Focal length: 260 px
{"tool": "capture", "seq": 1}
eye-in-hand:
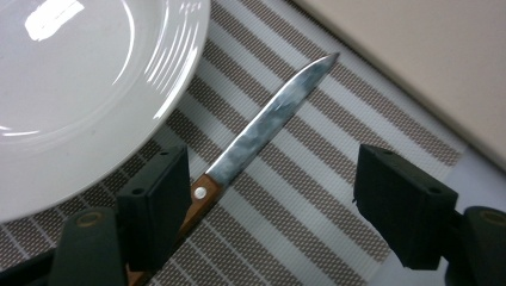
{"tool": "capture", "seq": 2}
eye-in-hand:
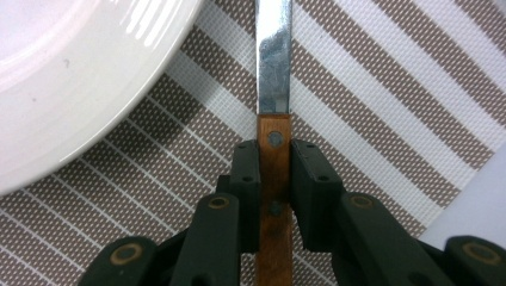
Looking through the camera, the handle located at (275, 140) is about 93 mm away.
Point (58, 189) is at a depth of 115 mm.
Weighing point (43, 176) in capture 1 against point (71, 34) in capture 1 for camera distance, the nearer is point (43, 176) in capture 1.
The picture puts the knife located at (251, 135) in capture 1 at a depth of 152 mm.
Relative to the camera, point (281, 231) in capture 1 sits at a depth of 143 mm.
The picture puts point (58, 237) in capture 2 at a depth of 118 mm.
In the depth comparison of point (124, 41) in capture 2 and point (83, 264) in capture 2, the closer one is point (124, 41) in capture 2.
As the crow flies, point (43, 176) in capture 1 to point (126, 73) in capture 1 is 73 mm.
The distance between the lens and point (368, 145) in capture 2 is 117 mm.
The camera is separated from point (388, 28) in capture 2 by 109 mm.
